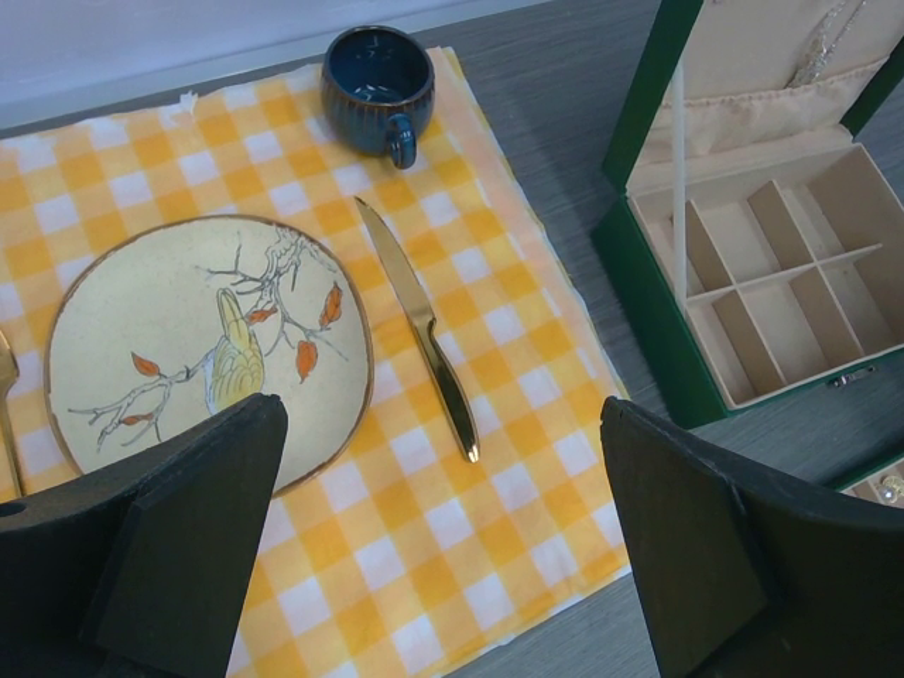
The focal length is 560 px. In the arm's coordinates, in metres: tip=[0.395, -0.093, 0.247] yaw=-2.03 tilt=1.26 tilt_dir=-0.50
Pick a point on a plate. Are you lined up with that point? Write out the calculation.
Plate: at (208, 311)
Where the gripper would land, going straight down: (398, 498)
Error right in the image ≈ -0.132 m
Error up in the image ≈ 0.116 m
Image right, in the arm's axes = (cos(yaw), sin(yaw)) = (cos(-2.03), sin(-2.03)) = (-0.443, -0.896)
Image up, in the arm's axes = (-sin(yaw), cos(yaw)) = (0.896, -0.443)
Move = error right × image right + error up × image up = -0.132 × (-0.443, -0.896) + 0.116 × (0.896, -0.443) = (0.162, 0.067) m
Goal = tip + move = (0.395, -0.093) + (0.162, 0.067) = (0.557, -0.026) m
Distance to move = √(0.162² + 0.067²) = 0.175 m
Lined up (within 0.02 m)? 0.175 ≥ 0.02, so no
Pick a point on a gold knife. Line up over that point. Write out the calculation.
Gold knife: at (421, 318)
Where the gripper would land, going straight down: (398, 498)
Error right in the image ≈ 0.012 m
Error up in the image ≈ 0.124 m
Image right, in the arm's axes = (cos(yaw), sin(yaw)) = (cos(-2.03), sin(-2.03)) = (-0.443, -0.896)
Image up, in the arm's axes = (-sin(yaw), cos(yaw)) = (0.896, -0.443)
Move = error right × image right + error up × image up = 0.012 × (-0.443, -0.896) + 0.124 × (0.896, -0.443) = (0.106, -0.066) m
Goal = tip + move = (0.395, -0.093) + (0.106, -0.066) = (0.501, -0.159) m
Distance to move = √(0.106² + (-0.066)²) = 0.125 m
Lined up to begin with (within 0.02 m)? 0.125 ≥ 0.02, so no
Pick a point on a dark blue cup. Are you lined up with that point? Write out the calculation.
Dark blue cup: at (377, 71)
Where the gripper would land, going straight down: (398, 498)
Error right in the image ≈ -0.030 m
Error up in the image ≈ 0.315 m
Image right, in the arm's axes = (cos(yaw), sin(yaw)) = (cos(-2.03), sin(-2.03)) = (-0.443, -0.896)
Image up, in the arm's axes = (-sin(yaw), cos(yaw)) = (0.896, -0.443)
Move = error right × image right + error up × image up = -0.030 × (-0.443, -0.896) + 0.315 × (0.896, -0.443) = (0.296, -0.113) m
Goal = tip + move = (0.395, -0.093) + (0.296, -0.113) = (0.691, -0.206) m
Distance to move = √(0.296² + (-0.113)²) = 0.317 m
Lined up (within 0.02 m)? 0.317 ≥ 0.02, so no
